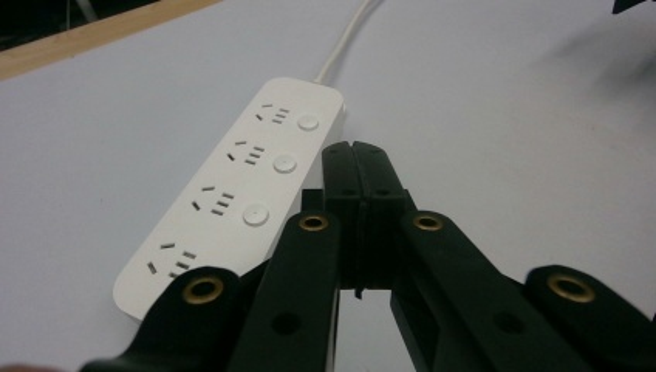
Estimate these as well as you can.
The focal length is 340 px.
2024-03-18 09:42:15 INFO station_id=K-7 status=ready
**Question:** Quick one: depth of point (51, 237), in centimeters? A rough figure will do.
**Answer:** about 22cm

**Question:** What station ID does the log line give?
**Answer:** K-7

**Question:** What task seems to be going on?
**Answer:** The gripper seems to be reaching toward a power strip, perhaps to press one of its buttons.

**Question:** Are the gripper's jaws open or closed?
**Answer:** Closed

**Question:** what is distance between point (624, 171) and the power strip at (232, 186)
In centimeters, please. A rough figure will do.
**Answer:** about 30cm

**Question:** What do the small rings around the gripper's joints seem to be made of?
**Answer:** Brass-coloured metal

